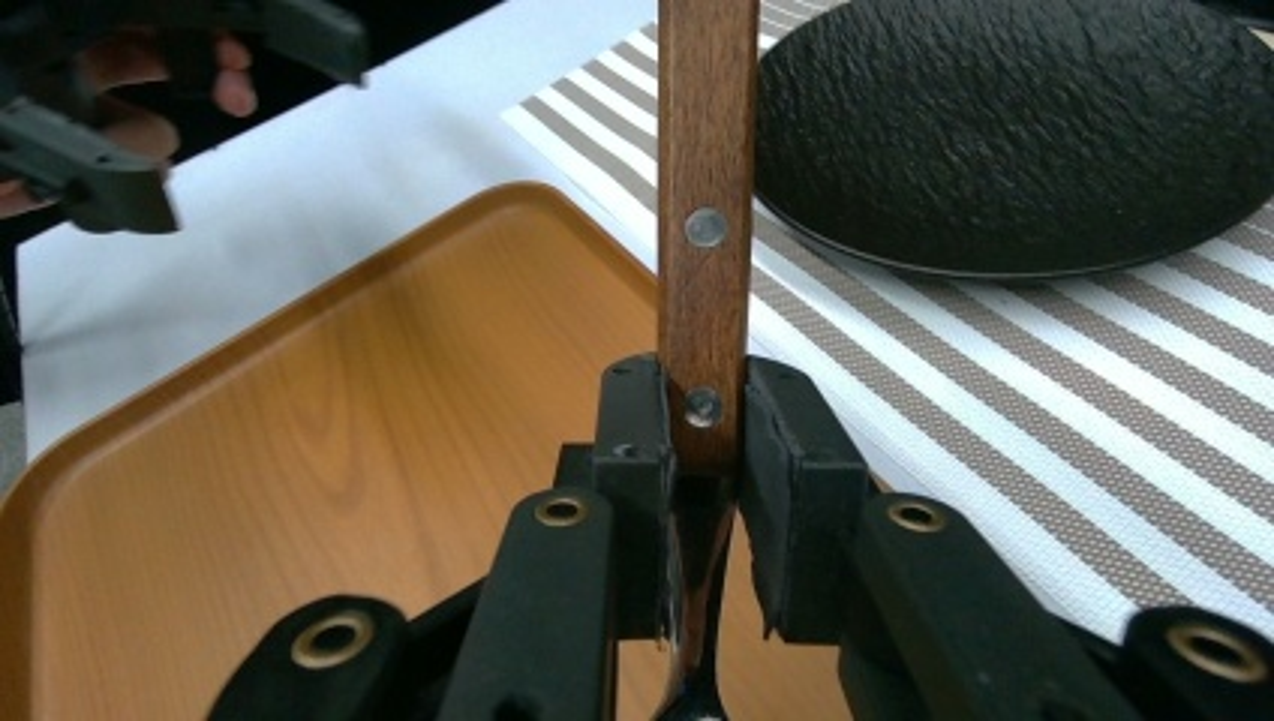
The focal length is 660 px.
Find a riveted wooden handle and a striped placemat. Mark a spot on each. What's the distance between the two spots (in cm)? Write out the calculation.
Riveted wooden handle: at (692, 172), depth: about 8.5 cm
Striped placemat: at (1059, 404), depth: about 21.1 cm
Difference in the image plane: about 13.6 cm
Depth difference = 21.1 - 8.5 = 12.6 cm
Total distance = sqrt(difference in the image plane^2 + depth difference^2) = sqrt(13.6^2 + 12.6^2) = 18.5 cm
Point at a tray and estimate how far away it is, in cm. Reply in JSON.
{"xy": [316, 470], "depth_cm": 25.3}
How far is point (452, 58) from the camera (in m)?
0.440
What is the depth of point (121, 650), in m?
0.224
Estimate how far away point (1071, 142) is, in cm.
26.4
